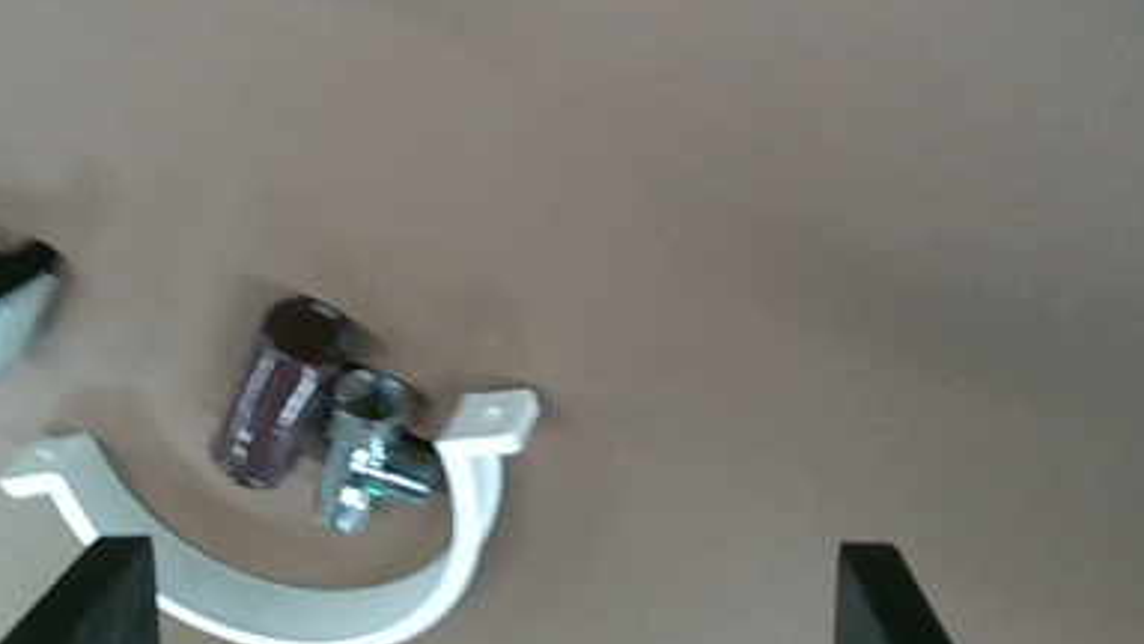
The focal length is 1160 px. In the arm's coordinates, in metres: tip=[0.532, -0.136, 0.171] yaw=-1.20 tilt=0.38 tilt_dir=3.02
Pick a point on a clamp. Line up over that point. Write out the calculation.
Clamp: at (311, 624)
Where the gripper would land: (647, 134)
Gap right in the image ≈ -0.121 m
Gap up in the image ≈ -0.196 m
Image right, in the arm's axes = (cos(yaw), sin(yaw)) = (cos(-1.20), sin(-1.20)) = (0.362, -0.932)
Image up, in the arm's axes = (-sin(yaw), cos(yaw)) = (0.932, 0.362)
Move = gap right × image right + gap up × image up = -0.121 × (0.362, -0.932) + (-0.196) × (0.932, 0.362) = (-0.226, 0.042) m
Target = tip + move = (0.532, -0.136) + (-0.226, 0.042) = (0.306, -0.094) m
Distance to move = √((-0.226)² + 0.042²) = 0.230 m
Lined up before the move (within 0.02 m)? 0.230 ≥ 0.02, so no
